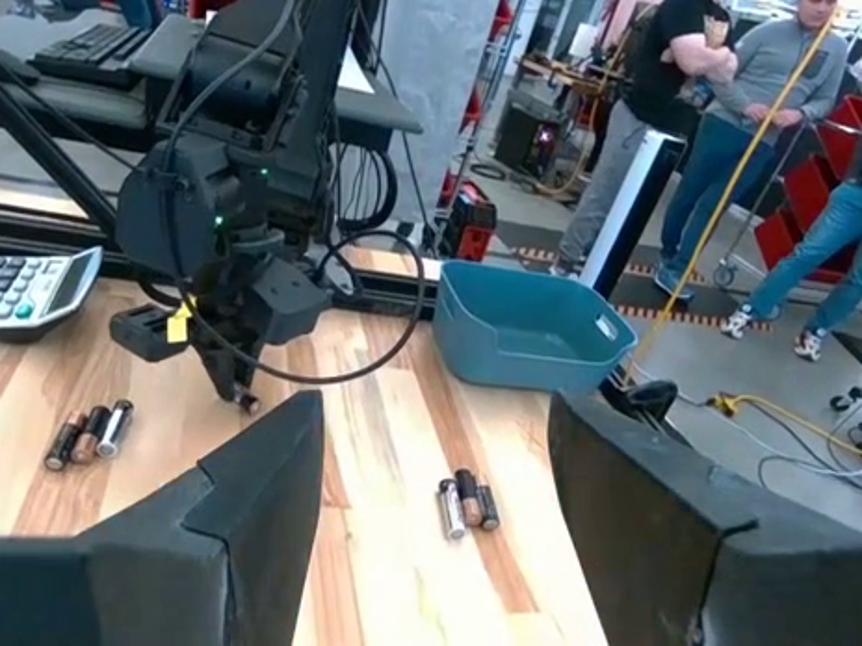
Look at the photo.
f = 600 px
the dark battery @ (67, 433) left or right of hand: left
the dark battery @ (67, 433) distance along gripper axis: 0.267 m
